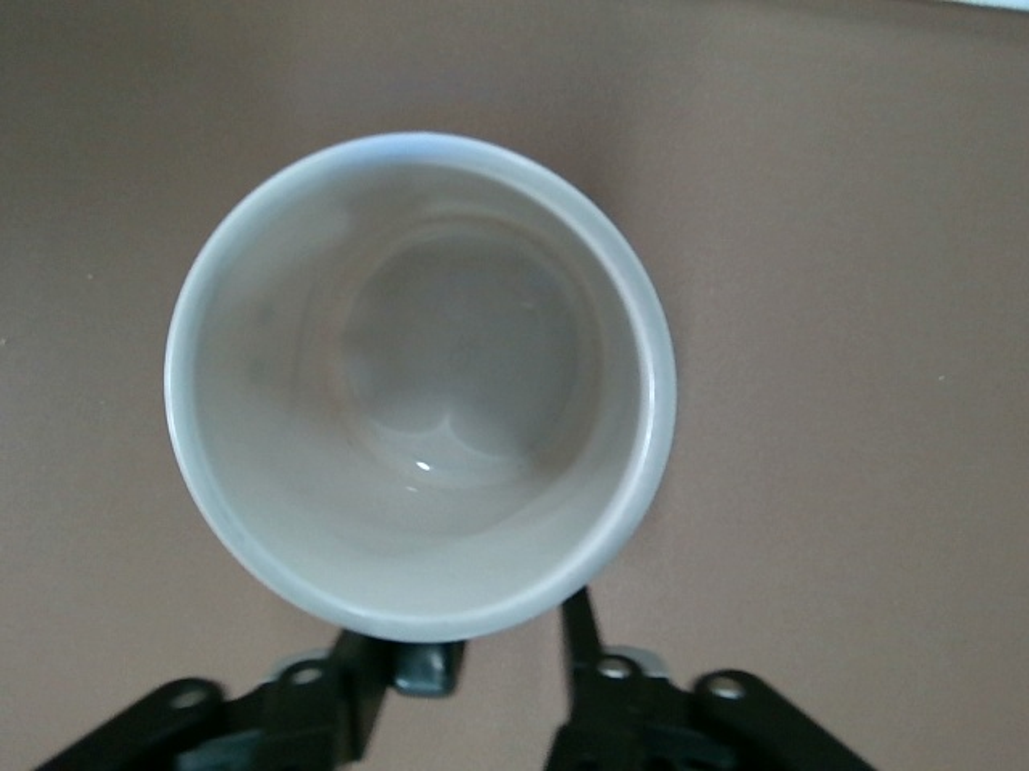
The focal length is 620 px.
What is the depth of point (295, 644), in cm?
21.2
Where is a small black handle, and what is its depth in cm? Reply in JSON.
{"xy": [422, 662], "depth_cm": 13.8}
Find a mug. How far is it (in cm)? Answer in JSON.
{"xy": [418, 387], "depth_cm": 19.9}
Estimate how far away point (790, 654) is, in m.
0.210
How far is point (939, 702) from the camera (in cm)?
21.2
